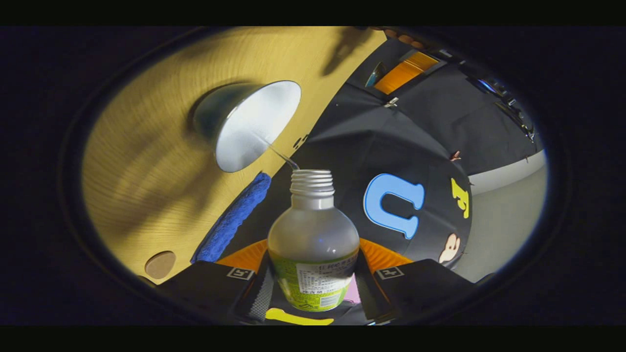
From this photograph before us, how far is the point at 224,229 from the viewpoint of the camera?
278mm

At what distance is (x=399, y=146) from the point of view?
1.781 feet

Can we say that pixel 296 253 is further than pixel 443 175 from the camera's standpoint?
No

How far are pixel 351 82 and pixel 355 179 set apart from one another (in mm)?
495

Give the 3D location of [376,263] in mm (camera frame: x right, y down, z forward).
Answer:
(42, 64, 86)

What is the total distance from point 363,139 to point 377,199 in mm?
261

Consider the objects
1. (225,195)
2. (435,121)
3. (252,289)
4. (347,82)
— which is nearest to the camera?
(252,289)

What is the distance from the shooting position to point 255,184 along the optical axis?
35.8cm

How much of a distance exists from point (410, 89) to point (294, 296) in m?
0.818

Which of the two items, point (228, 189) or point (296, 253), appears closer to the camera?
point (296, 253)

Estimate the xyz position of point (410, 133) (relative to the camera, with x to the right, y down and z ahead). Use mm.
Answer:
(389, -217, 520)

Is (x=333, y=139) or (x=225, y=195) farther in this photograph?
(x=333, y=139)

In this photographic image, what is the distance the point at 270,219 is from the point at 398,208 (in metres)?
0.459

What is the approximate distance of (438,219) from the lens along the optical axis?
0.487m

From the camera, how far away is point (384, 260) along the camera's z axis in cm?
8.8

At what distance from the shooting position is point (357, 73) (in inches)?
21.33

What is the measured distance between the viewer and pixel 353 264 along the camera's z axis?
0.310 feet

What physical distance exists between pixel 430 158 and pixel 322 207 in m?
0.685

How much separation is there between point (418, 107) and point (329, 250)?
28.07 inches

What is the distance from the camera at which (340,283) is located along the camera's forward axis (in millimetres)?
91

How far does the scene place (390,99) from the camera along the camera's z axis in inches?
20.31

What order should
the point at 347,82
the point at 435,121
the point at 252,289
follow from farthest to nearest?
the point at 347,82
the point at 435,121
the point at 252,289

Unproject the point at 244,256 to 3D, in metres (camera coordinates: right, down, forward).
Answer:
(-0.052, 0.065, 0.096)
